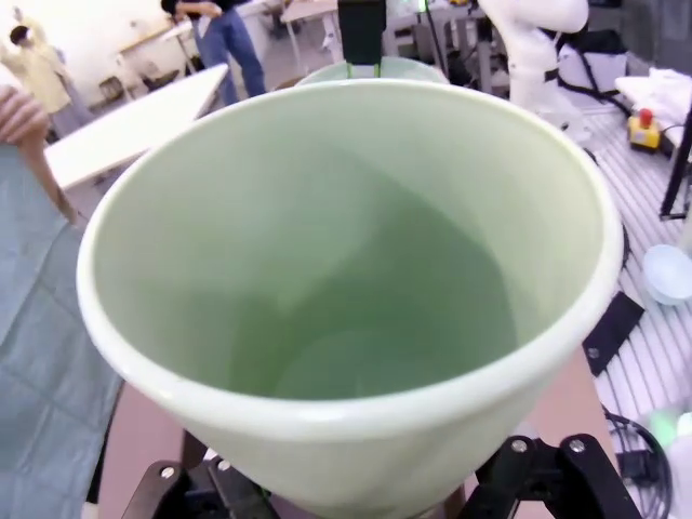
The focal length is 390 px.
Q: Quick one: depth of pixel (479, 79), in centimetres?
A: 231.8 cm
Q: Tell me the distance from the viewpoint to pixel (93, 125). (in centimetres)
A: 139.7 cm
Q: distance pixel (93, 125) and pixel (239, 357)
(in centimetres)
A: 178.7 cm
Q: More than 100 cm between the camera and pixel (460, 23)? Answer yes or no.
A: yes
